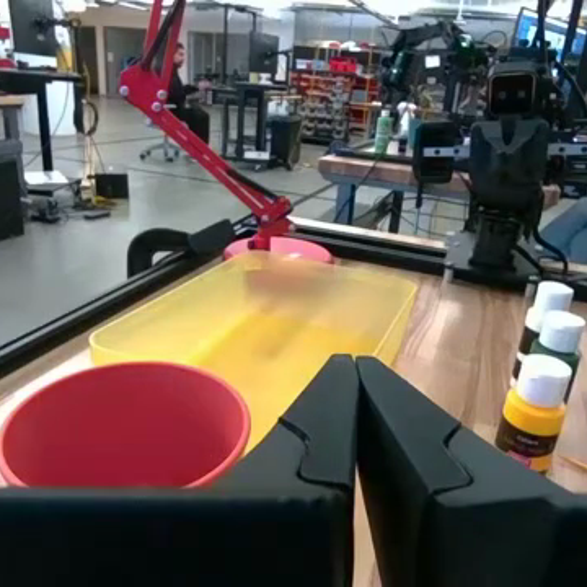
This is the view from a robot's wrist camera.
Does the bottle at pixel (534, 408) sit on the left-hand side of the gripper in this picture? (yes/no)
no
Q: how far are the fingertips from the yellow tray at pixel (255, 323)? No need to be exact.
Approximately 438 mm.
Check the distance from my fingertips to the red cup at pixel (134, 424). No need to be exact.
155 mm away.
Determine the axial distance between the fingertips and the bottle at pixel (534, 408). No need to be exact.
Roughly 169 mm ahead of the tips.
